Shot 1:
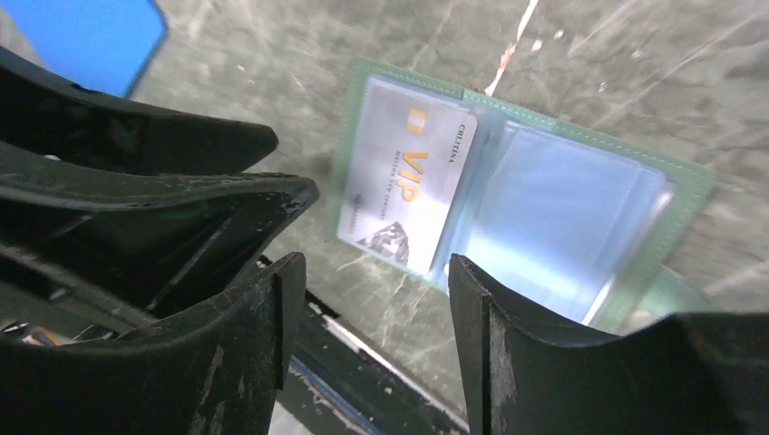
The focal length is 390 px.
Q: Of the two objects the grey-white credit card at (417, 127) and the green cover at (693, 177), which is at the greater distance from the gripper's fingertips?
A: the green cover
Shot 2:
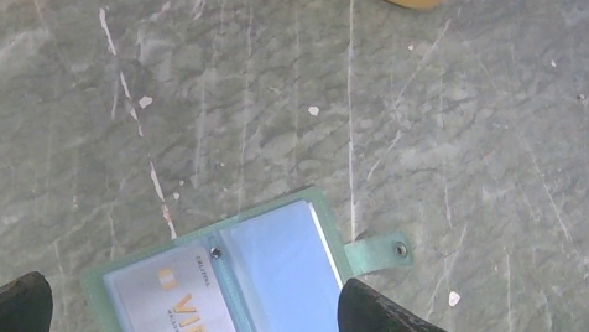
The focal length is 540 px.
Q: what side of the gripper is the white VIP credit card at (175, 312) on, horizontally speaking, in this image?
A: left
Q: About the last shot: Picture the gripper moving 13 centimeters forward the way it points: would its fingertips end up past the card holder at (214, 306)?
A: yes
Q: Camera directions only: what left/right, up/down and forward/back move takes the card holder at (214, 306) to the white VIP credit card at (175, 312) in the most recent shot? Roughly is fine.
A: 2 centimeters left, 0 centimeters down, 1 centimeter back
